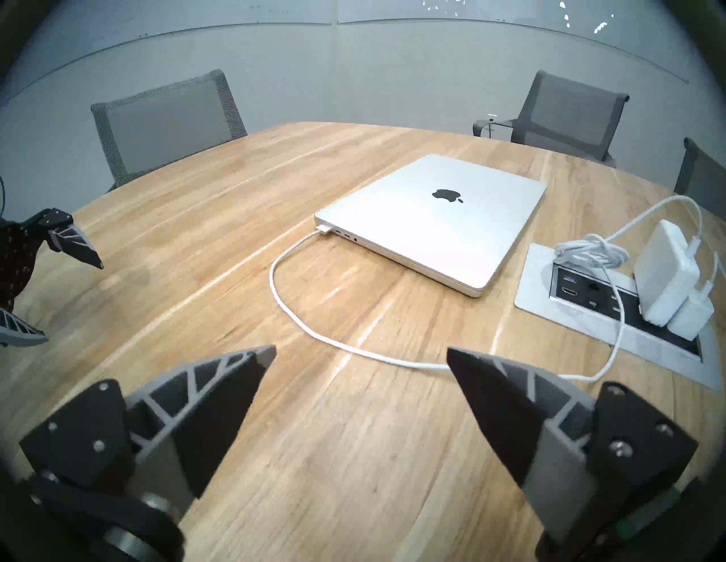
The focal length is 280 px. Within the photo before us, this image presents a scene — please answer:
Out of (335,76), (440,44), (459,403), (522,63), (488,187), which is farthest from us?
(335,76)

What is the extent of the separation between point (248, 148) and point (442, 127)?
2.101 meters

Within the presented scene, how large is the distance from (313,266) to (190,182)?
0.390 metres

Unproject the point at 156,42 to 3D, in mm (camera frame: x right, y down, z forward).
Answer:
(-1180, -1354, 1219)

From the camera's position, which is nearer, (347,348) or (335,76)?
(347,348)

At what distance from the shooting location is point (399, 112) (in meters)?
2.368

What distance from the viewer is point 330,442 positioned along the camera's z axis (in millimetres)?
165

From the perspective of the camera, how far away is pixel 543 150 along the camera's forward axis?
0.613 m

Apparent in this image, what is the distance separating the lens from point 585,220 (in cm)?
36.2

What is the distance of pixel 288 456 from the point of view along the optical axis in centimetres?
15.8

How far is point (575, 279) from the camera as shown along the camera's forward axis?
265mm

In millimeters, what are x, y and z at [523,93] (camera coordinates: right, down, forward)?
(1209, -1337, 1780)

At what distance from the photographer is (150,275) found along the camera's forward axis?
0.968ft

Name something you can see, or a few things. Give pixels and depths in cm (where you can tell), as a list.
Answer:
- small adapter (694, 315)
- power box (538, 290): 25.6 cm
- cable (283, 310)
- big brick (664, 275)

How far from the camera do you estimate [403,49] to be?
2.038 m

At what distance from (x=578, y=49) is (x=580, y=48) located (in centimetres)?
2.4

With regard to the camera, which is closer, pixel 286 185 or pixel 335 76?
pixel 286 185

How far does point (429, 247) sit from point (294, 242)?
6.27 inches
